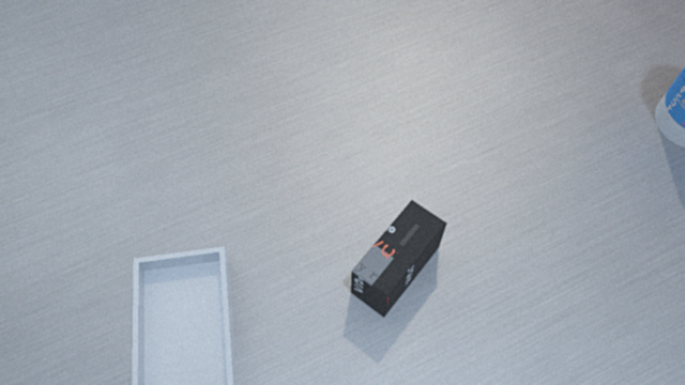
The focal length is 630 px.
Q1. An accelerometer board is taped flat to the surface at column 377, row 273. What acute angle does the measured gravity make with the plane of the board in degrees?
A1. 90

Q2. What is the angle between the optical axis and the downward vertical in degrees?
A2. 29

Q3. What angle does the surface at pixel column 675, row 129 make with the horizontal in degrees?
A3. 90

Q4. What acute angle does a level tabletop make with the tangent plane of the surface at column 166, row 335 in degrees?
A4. 0

